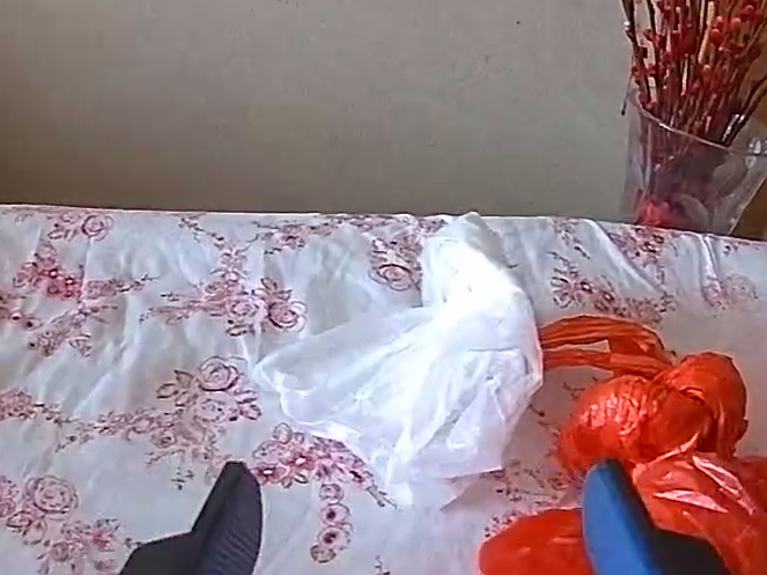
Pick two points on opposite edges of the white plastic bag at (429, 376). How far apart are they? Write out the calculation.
True size ≈ 7.6 cm
Edges: (340, 441), (530, 304)
Size in pixels = sqrt((530 - 340)^2 + (441 - 304)^2) = 234 px
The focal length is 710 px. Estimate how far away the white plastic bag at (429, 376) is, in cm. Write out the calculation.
Distance from the camera = focal length * true size / size in pixels = 710 * 7.6 / 234 = 23.1 cm
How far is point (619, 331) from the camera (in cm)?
26.7
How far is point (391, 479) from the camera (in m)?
0.214
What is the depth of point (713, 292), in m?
0.358
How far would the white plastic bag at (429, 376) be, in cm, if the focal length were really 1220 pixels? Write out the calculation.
Distance from the camera = focal length * true size / size in pixels = 1220 * 7.6 / 234 = 39.6 cm
